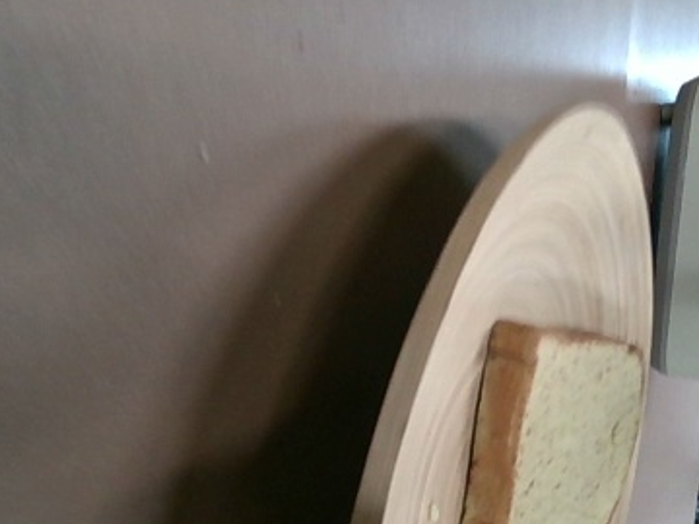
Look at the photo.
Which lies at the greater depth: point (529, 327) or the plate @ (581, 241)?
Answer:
I'd go with the plate @ (581, 241).
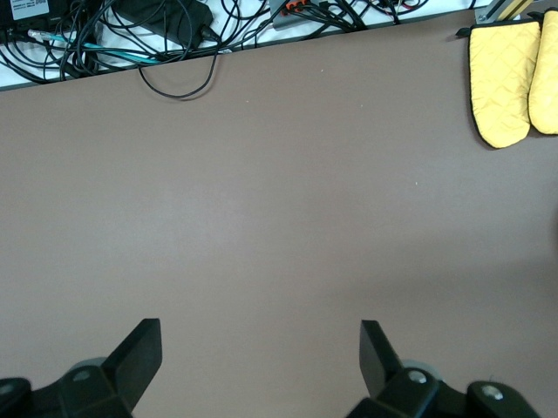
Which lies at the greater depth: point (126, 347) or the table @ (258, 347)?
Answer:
I'd go with the table @ (258, 347).
